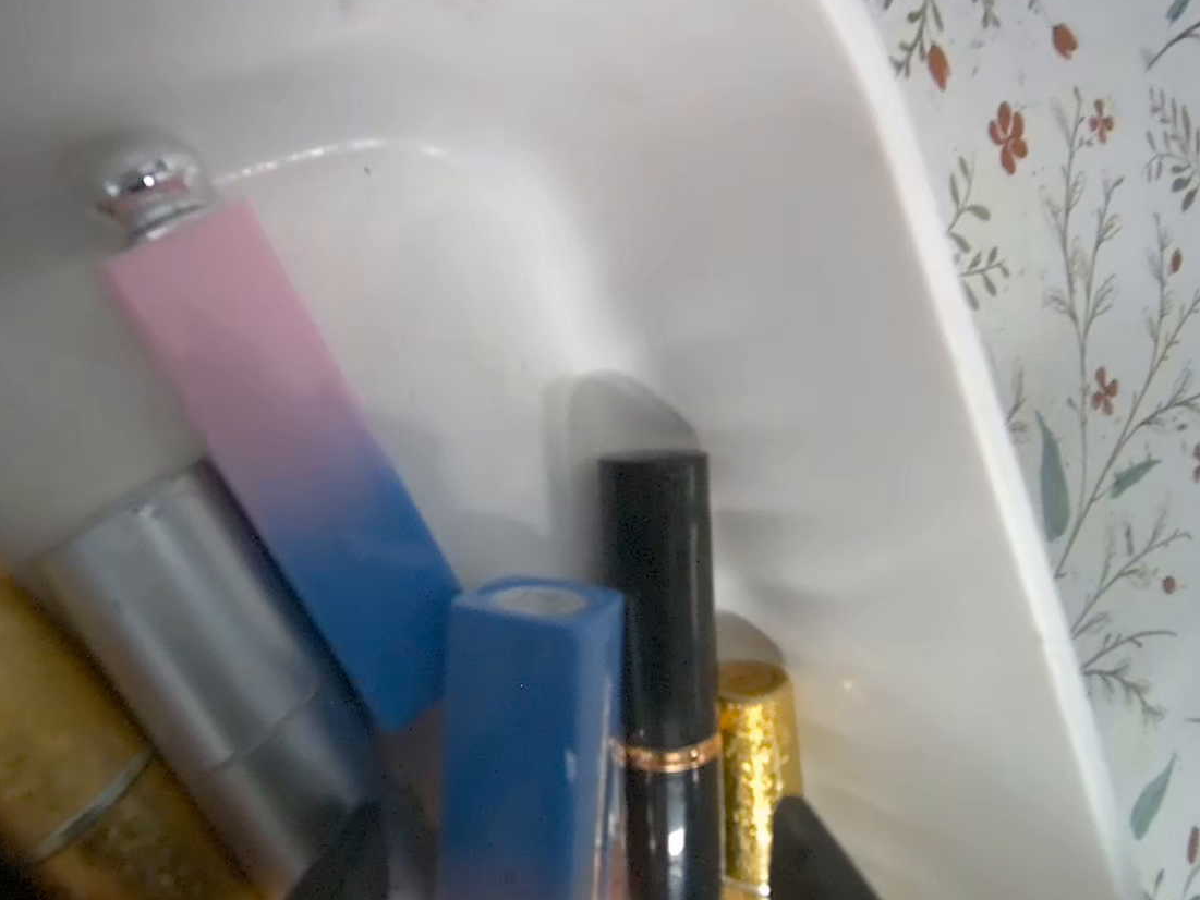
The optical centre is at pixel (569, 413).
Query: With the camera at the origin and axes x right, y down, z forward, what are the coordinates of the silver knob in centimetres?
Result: (-4.9, -2.6, 8.5)
